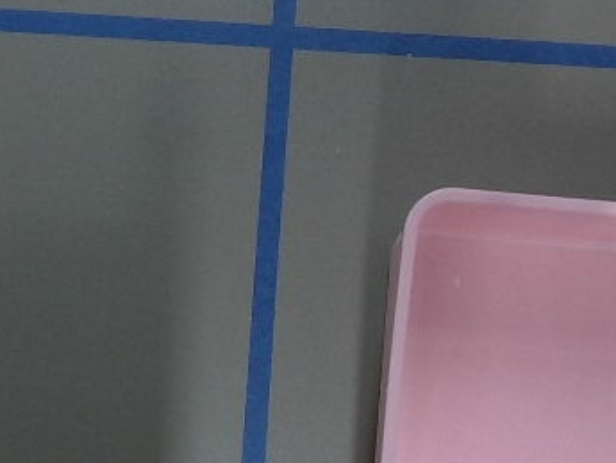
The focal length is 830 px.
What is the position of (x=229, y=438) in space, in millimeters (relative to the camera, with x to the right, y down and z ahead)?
(-34, 90, 358)

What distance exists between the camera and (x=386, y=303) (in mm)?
360

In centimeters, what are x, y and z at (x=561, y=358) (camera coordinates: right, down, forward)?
(10.9, 5.4, 36.0)

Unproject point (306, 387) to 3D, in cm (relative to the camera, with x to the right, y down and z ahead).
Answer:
(-0.1, 6.7, 35.9)

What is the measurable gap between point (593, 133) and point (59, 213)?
235 millimetres

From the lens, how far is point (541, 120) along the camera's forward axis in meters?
0.36

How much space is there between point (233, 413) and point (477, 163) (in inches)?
5.99

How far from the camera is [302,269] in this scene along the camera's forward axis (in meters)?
0.36

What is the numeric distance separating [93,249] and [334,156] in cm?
11.3

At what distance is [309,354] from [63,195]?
5.04 inches

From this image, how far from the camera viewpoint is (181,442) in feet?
1.17

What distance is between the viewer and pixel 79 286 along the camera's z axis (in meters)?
0.36

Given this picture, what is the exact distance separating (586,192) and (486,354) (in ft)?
0.27

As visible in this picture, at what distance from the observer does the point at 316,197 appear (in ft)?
1.18

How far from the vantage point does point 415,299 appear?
358 mm

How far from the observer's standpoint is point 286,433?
35.8 cm

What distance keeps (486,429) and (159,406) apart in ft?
0.46

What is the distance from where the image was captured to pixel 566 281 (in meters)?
0.36
